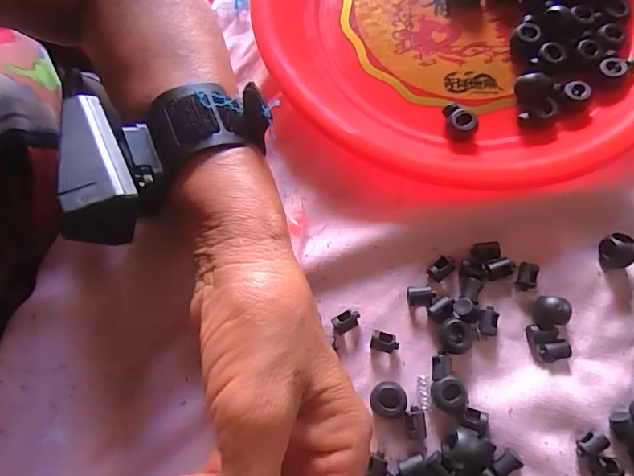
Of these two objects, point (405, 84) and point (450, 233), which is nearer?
point (450, 233)

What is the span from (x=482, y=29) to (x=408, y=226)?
140 millimetres

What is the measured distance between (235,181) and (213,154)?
0.019 meters

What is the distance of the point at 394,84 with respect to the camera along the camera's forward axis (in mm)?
273

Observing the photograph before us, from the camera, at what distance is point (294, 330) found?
0.540ft

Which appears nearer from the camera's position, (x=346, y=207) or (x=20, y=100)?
(x=346, y=207)

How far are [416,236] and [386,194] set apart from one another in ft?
0.093

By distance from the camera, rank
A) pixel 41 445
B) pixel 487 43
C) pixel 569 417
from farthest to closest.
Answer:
1. pixel 487 43
2. pixel 41 445
3. pixel 569 417

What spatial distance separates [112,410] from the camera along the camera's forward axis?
9.25 inches

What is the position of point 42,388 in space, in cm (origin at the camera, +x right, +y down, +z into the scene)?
(-14.0, 7.8, 24.1)

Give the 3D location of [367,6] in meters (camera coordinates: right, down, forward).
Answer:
(0.033, -0.149, 0.287)

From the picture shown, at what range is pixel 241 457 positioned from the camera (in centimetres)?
14.9

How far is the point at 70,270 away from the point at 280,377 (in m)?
0.160

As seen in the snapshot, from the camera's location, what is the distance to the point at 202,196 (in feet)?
0.649

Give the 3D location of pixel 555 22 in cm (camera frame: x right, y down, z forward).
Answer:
(14.3, -12.9, 25.8)

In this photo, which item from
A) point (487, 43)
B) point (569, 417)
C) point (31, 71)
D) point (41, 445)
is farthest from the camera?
point (31, 71)

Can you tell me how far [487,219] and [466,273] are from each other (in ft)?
0.103

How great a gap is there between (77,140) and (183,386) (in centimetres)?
13.0

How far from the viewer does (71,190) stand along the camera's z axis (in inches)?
7.71

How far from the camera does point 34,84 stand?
30.6cm

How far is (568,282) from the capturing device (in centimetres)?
23.0

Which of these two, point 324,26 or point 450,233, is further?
point 324,26

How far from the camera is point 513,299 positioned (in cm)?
23.4
